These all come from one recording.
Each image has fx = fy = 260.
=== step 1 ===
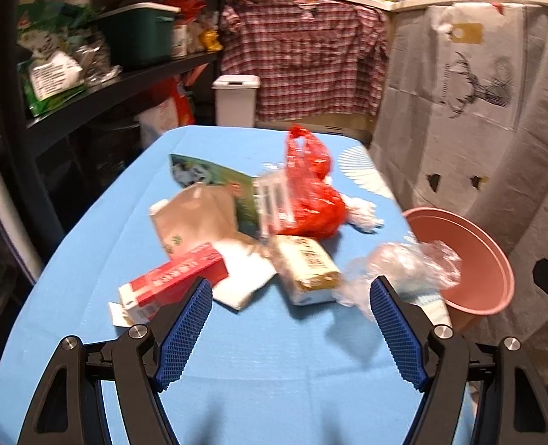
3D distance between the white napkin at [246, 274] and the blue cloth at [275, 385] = 111 millimetres
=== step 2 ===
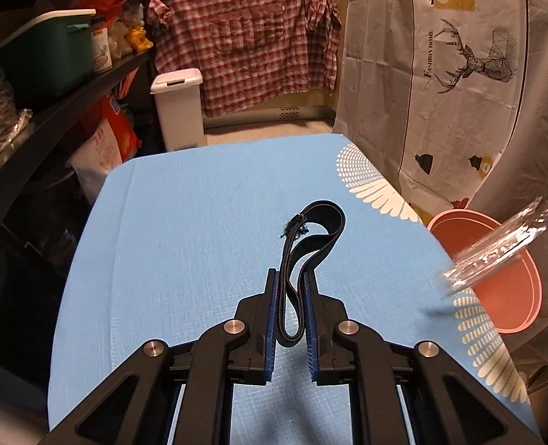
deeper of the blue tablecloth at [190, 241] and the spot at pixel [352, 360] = The blue tablecloth at [190, 241]
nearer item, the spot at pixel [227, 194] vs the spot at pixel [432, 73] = The spot at pixel [227, 194]
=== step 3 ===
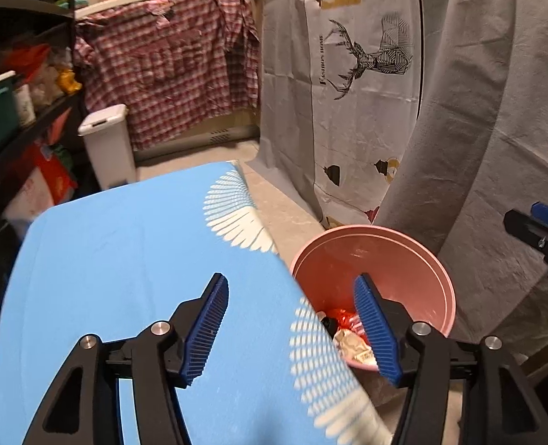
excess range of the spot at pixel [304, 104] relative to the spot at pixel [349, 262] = 229 millimetres
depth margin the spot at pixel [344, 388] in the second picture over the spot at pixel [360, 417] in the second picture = 134 millimetres
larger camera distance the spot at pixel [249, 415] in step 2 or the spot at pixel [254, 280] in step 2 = The spot at pixel [254, 280] in step 2
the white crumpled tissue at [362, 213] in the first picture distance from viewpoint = 329 millimetres
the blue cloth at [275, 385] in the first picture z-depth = 180 millimetres
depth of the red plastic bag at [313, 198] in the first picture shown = 269 millimetres
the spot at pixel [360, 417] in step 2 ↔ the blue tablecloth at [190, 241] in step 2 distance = 280 millimetres
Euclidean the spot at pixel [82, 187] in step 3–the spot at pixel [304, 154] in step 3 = 897 millimetres
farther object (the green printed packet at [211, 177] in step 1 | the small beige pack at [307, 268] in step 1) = The green printed packet
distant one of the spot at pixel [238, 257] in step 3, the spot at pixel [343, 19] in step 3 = The spot at pixel [343, 19] in step 3
